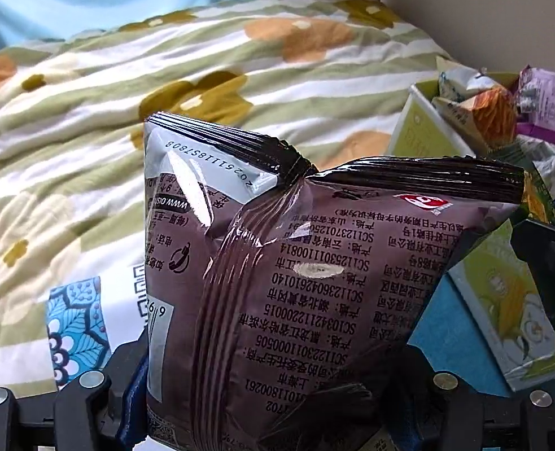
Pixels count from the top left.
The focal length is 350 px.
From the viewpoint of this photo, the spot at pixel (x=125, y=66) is 722 mm away.
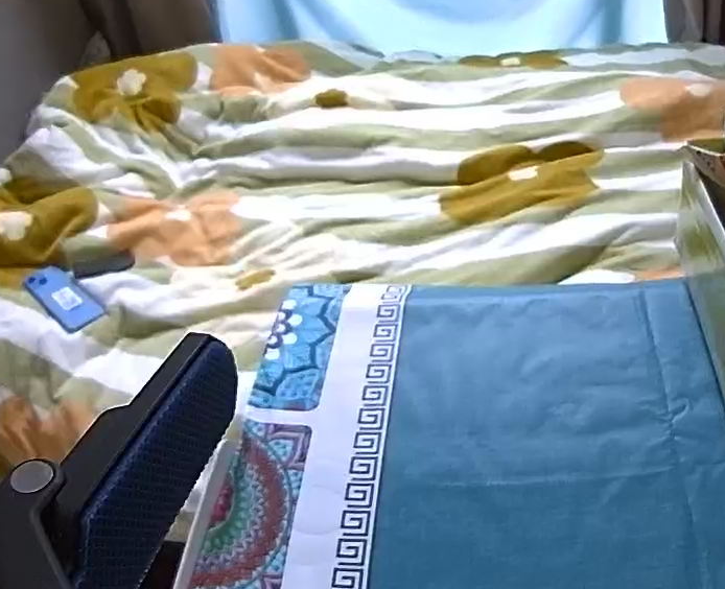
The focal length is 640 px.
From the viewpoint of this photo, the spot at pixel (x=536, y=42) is 1538 mm away.
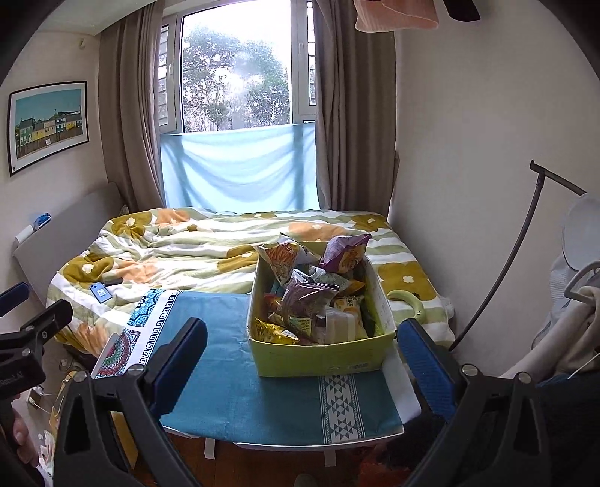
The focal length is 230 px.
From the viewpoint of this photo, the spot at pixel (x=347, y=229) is 1186 mm away.
